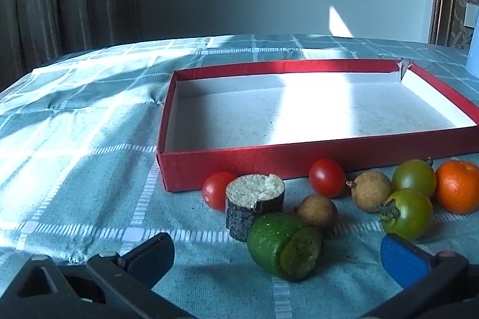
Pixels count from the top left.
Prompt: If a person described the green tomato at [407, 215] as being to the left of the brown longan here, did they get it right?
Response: No.

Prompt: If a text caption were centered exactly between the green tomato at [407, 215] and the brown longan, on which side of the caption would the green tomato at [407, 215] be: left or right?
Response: Right.

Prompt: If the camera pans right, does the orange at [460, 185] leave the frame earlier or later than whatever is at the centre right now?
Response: Later.

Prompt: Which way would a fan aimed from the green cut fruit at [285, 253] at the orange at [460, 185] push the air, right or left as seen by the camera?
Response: Right.

